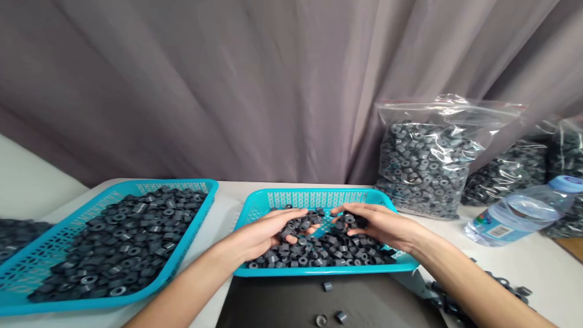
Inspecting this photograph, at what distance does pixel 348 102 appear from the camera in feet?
1.051

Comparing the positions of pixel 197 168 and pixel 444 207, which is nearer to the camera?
pixel 444 207

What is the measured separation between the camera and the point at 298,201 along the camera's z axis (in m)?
0.394

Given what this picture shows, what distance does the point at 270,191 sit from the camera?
387 mm

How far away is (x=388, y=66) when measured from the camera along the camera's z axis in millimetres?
308

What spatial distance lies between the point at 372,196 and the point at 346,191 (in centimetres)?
5.7

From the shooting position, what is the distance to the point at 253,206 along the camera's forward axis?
367 millimetres

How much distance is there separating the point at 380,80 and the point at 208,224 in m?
0.478

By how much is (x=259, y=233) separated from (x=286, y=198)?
16.4 centimetres

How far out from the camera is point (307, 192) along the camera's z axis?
1.268ft

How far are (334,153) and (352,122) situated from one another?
0.092m

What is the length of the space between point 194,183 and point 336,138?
0.333m

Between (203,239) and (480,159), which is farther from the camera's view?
(480,159)

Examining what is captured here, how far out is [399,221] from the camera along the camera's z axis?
225mm

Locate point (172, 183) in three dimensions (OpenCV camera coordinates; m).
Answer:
(-0.256, 0.062, 0.440)

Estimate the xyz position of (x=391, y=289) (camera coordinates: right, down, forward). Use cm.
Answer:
(14.7, 24.7, 23.0)

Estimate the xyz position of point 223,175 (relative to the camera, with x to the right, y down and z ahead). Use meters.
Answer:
(-0.176, 0.045, 0.520)

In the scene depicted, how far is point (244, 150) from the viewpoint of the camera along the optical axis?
449mm

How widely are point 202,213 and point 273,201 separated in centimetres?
13.2

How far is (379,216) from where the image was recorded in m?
0.241
